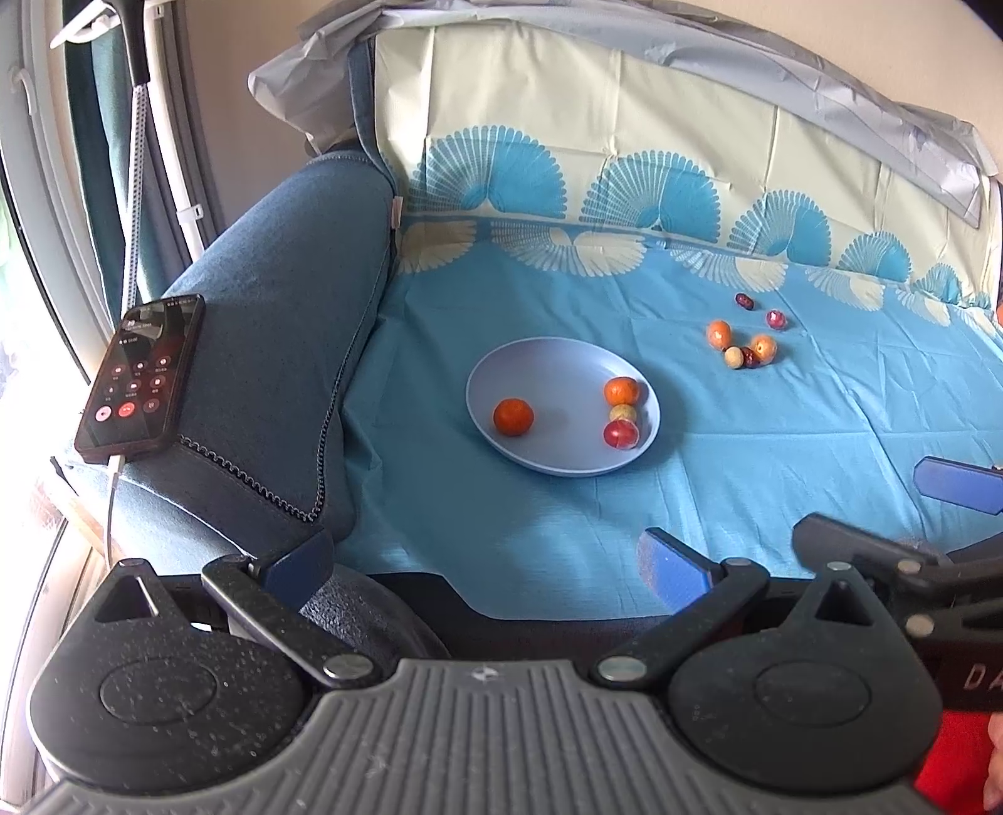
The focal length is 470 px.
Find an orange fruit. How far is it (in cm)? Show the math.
Location: (513, 414)
Edges: (493, 417), (534, 417)
Size in pixels = 534 − 493 = 41 px
Actual size ≈ 3.9 cm
Distance = focal length × actual size ÷ size in pixels = 470 × 3.9 ÷ 41 = 44.7 cm
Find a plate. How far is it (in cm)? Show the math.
Location: (558, 375)
Edges: (466, 391), (659, 423)
Size in pixels = √((659 − 466)² + (423 − 391)²) = 196 px
Actual size ≈ 19.7 cm
Distance = focal length × actual size ÷ size in pixels = 470 × 19.7 ÷ 196 = 47.2 cm
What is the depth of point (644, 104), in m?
0.620
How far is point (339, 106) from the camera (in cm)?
64.0
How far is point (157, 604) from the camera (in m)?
0.067
